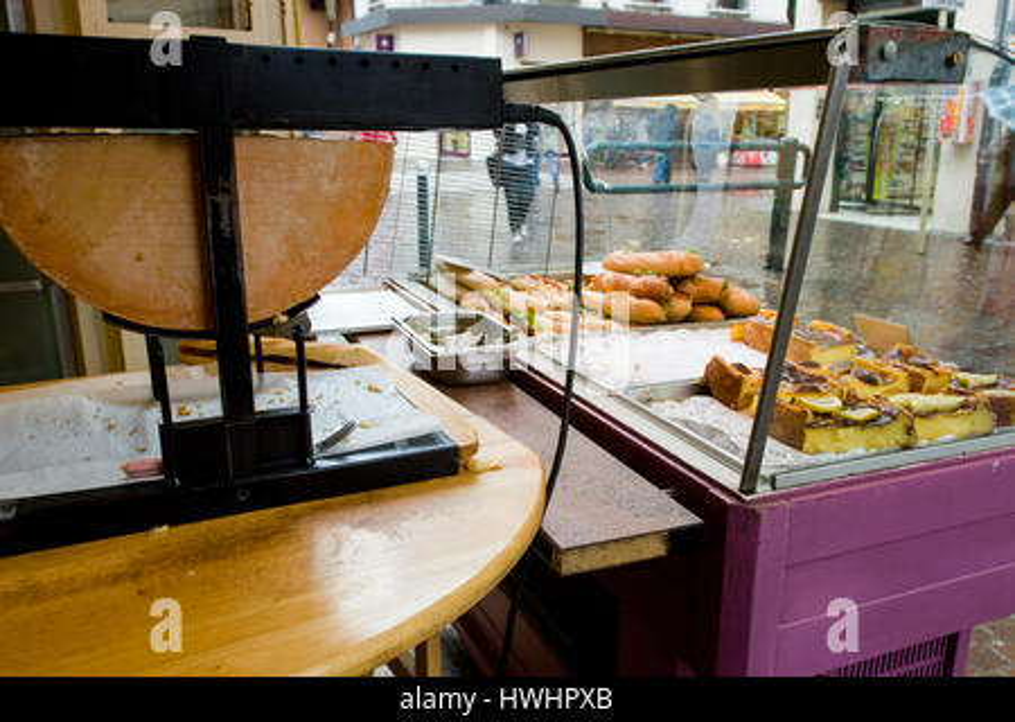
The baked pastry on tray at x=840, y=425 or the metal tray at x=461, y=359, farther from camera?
metal tray
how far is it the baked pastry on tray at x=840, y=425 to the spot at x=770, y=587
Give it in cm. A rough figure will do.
21
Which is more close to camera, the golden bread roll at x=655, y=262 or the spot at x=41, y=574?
spot at x=41, y=574
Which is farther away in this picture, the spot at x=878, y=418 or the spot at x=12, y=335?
spot at x=12, y=335
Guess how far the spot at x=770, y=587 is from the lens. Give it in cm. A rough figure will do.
111
